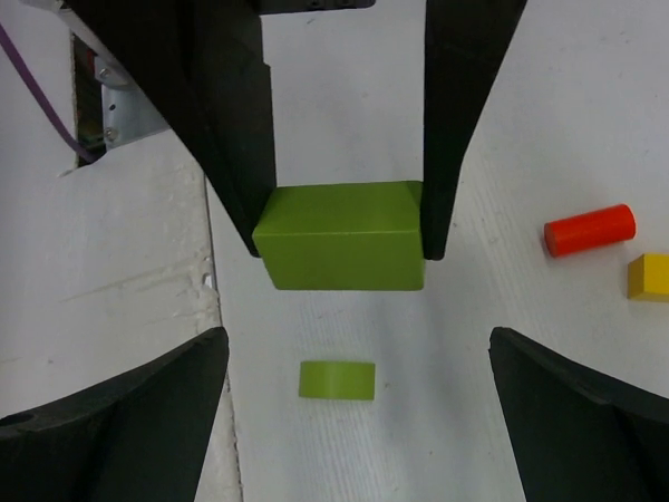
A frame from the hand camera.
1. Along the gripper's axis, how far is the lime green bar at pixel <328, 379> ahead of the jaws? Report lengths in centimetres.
Looks like 5.2 centimetres.
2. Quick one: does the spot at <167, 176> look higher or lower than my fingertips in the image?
The spot at <167, 176> is higher in the image.
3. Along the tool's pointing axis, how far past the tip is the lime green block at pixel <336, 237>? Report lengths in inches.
I'd say 0.6 inches.
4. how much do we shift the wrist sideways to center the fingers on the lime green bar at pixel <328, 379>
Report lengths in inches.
Roughly 0.9 inches to the left.
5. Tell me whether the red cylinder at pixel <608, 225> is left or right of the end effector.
Right, as far as I can tell.
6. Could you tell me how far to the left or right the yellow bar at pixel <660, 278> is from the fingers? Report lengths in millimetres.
It's 179 millimetres to the right.
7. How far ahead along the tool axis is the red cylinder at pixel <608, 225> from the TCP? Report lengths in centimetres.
12.0 centimetres or so.
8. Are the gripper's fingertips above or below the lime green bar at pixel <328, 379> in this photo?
In the photo, the gripper's fingertips are above the lime green bar at pixel <328, 379>.
